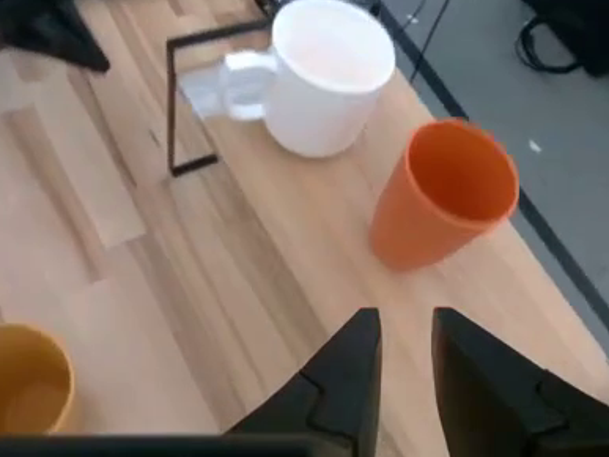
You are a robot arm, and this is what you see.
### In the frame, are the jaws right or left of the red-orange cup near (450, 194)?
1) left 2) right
1

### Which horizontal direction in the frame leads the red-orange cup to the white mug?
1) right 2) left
2

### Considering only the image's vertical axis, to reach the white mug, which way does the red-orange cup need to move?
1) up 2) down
1

